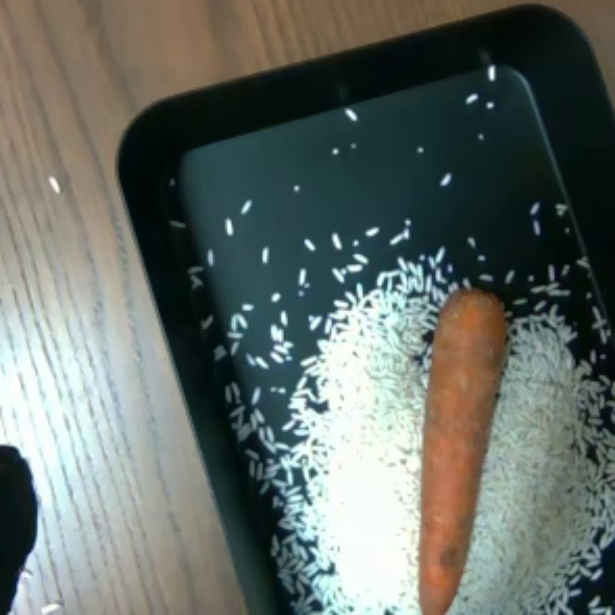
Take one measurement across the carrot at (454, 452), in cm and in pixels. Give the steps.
True size ≈ 2.3 cm
Edges: (424, 447), (484, 457)
Size in the image = √((484 − 424)² + (457 − 447)²) = 61 px
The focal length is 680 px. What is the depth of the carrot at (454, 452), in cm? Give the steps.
Distance from the camera = focal length × true size ÷ size in the image = 680 × 2.3 ÷ 61 = 25.6 cm
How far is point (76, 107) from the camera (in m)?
0.276
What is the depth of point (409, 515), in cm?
27.4
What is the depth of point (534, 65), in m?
0.289
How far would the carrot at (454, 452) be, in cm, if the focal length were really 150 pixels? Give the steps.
Distance from the camera = focal length × true size ÷ size in the image = 150 × 2.3 ÷ 61 = 5.7 cm
